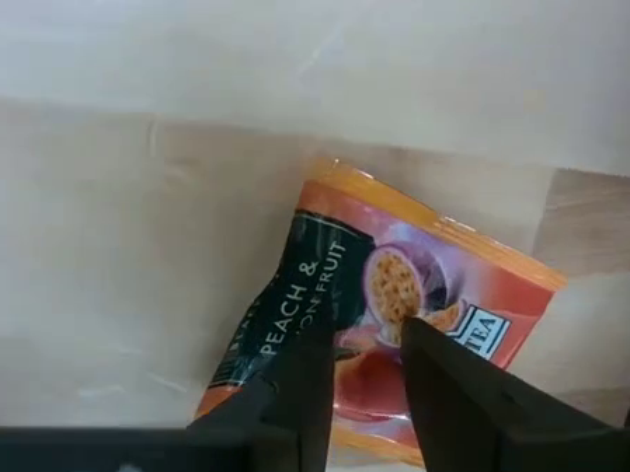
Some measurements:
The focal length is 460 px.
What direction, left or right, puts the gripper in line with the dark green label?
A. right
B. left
B
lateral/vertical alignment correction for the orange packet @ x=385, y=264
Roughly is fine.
0 cm right and 2 cm up.
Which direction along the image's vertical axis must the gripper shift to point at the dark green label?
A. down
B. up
B
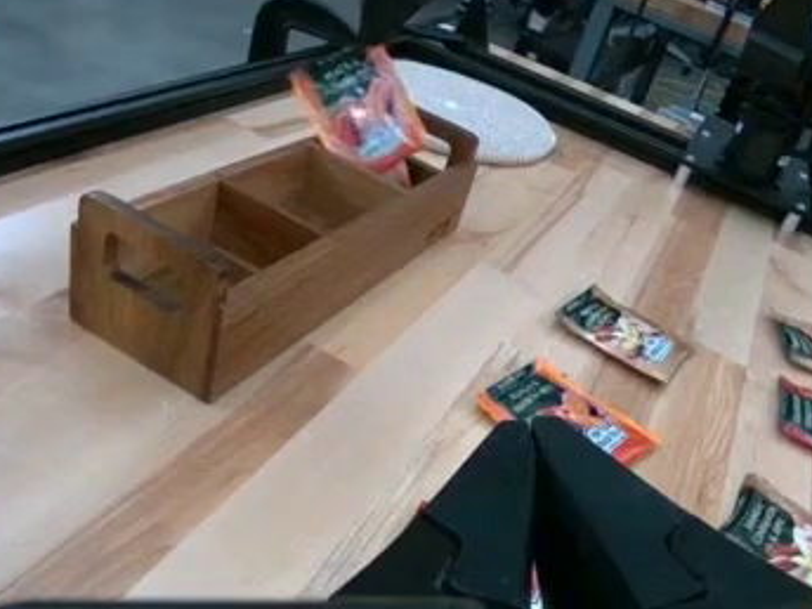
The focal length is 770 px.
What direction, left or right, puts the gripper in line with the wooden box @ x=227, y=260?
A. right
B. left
B
